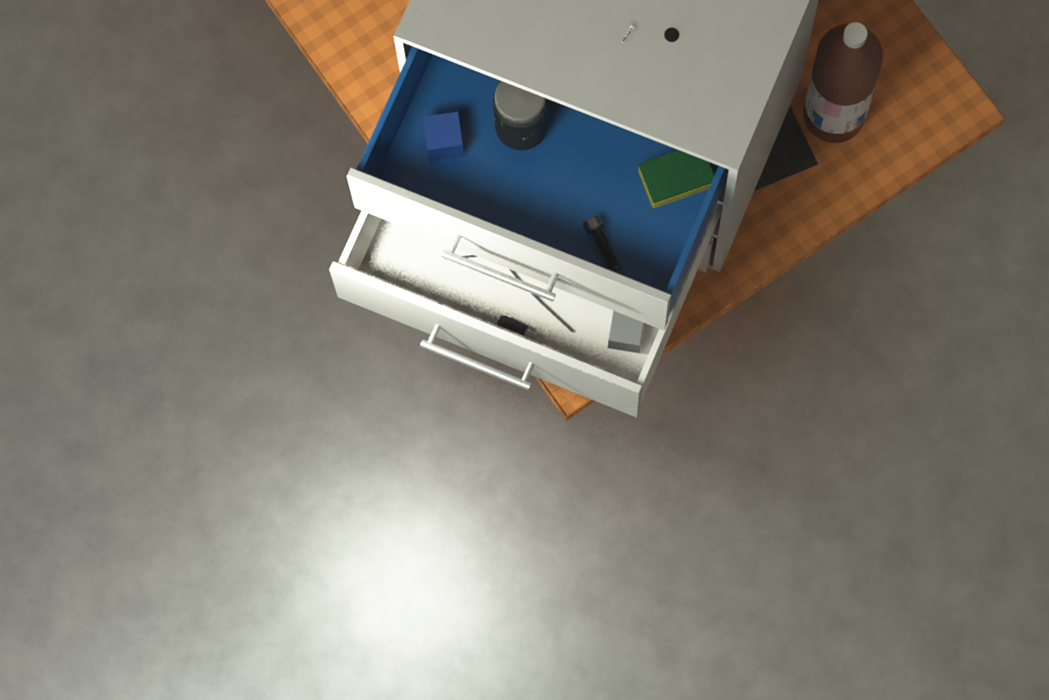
- I'd like the distance from the camera to the bottle at pixel x=842, y=82. Use a full sentence.
- The distance between the camera and the bottle at pixel x=842, y=82 comes out to 12.0 ft.
- Which would the camera see as farther away: the point at x=525, y=579 or the plug at pixel x=515, y=327? Use a full sentence.
- Comparing the point at x=525, y=579 with the plug at pixel x=515, y=327, the object at greater depth is the point at x=525, y=579.
- What is the true 3D distance from the plug at pixel x=515, y=327 to the sponge at pixel x=674, y=177? Use a full sentence.
- The direct distance between the plug at pixel x=515, y=327 and the sponge at pixel x=674, y=177 works out to 1.0 ft.
